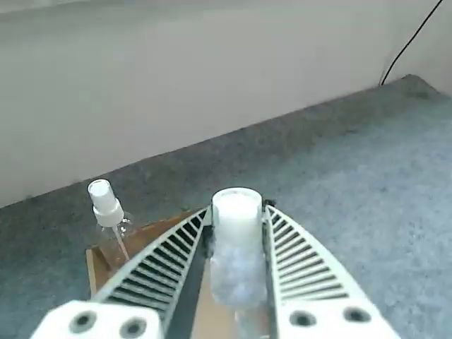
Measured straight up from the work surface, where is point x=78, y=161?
1.3 inches
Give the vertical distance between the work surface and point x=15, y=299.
0.0 inches
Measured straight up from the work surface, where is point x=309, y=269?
9.4 inches
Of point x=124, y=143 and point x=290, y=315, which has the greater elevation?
Point x=290, y=315
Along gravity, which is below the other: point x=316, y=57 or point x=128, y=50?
Point x=316, y=57
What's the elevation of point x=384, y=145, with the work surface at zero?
0.0 inches
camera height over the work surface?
12.8 inches
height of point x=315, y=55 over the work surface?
3.9 inches
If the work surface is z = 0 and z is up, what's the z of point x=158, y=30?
7.3 inches
